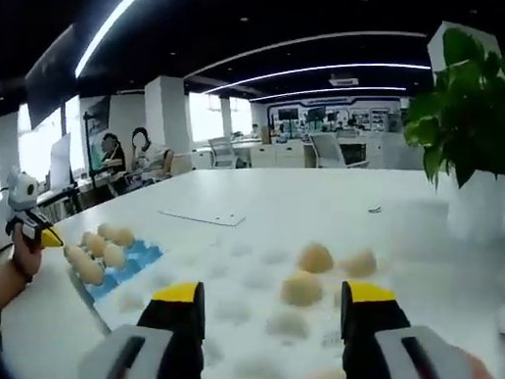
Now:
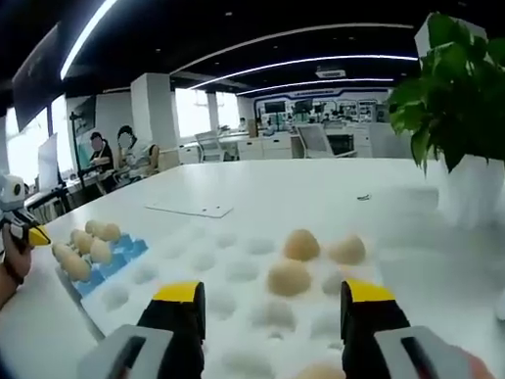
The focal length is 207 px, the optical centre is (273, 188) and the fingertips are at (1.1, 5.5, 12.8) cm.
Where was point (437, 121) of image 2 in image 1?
[450, 137]
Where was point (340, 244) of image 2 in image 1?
[352, 256]
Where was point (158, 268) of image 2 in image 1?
[172, 275]
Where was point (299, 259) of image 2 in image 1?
[312, 271]
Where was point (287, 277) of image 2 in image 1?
[300, 288]
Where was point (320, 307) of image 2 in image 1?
[332, 317]
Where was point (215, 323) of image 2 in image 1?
[229, 330]
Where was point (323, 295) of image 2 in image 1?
[335, 306]
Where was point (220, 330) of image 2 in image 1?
[234, 337]
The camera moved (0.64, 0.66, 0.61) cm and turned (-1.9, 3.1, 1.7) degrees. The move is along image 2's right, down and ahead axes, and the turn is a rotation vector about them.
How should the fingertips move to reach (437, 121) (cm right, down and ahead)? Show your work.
In image 1: (450, 137)
Lens distortion: too large to triangulate
Estimated depth ~ 20.0 cm
Right of the camera ~ 22.0 cm
Down from the camera ~ -8.9 cm
From the fingertips = (right, down, depth) - fingertips = (22.0, -8.9, 20.0) - (1.1, 5.5, 12.8) = (20.9, -14.4, 7.2) cm
Would the fingertips close on that exact spot? no
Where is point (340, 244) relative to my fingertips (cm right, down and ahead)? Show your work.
In image 1: (352, 256)
Lens distortion: small
Without the rotation = (352, 256) rotated by (1.9, -3.1, -1.7) degrees = (341, 245)
Shift in x = 341 - 340 = 1 px, too small to triangulate
Estimated depth ~ 20.4 cm
Right of the camera ~ 7.0 cm
Down from the camera ~ 5.8 cm
From the fingertips = (right, down, depth) - fingertips = (7.0, 5.8, 20.4) - (1.1, 5.5, 12.8) = (5.9, 0.3, 7.6) cm
Would the fingertips close on that exact spot? no
